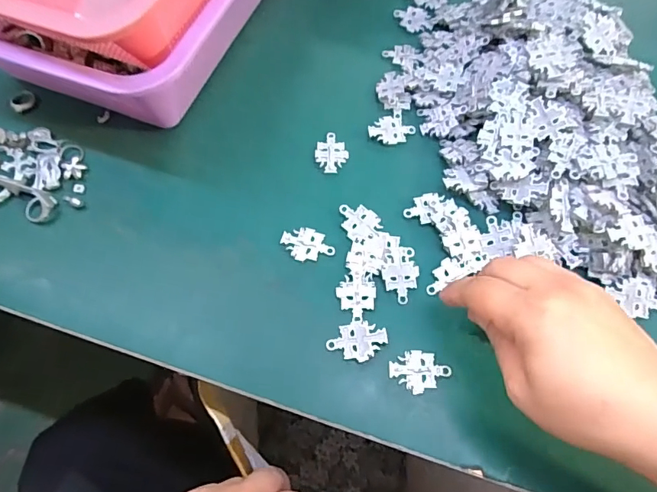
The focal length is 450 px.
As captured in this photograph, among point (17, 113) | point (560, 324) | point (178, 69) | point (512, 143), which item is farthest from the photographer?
point (17, 113)

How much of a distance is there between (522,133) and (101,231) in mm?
313

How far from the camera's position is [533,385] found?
207 mm

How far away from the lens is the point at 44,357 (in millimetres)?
1020

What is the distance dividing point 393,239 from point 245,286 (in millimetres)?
109

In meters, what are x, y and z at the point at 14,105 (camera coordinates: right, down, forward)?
(-0.258, -0.116, 0.368)

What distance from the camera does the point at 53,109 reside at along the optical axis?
1.232 ft

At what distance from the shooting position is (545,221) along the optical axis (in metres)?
0.321

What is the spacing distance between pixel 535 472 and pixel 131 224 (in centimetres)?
31.4

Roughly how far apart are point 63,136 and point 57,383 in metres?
0.900

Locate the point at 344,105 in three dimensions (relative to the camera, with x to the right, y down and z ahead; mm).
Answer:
(14, -117, 373)

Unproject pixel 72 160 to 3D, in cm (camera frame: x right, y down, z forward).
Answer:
(-19.7, -6.6, 34.5)

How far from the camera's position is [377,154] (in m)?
0.355

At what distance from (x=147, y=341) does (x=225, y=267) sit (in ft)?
0.228

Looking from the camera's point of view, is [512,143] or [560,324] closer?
[560,324]

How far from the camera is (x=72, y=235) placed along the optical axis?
32.6 cm

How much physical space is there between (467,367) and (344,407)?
0.083 metres

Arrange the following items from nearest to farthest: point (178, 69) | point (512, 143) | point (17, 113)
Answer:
point (178, 69)
point (512, 143)
point (17, 113)

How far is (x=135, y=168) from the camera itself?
0.351m

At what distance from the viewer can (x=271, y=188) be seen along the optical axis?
1.122 ft

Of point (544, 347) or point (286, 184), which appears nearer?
point (544, 347)

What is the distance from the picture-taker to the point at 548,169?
1.025 ft

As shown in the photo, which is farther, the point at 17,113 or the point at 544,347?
the point at 17,113
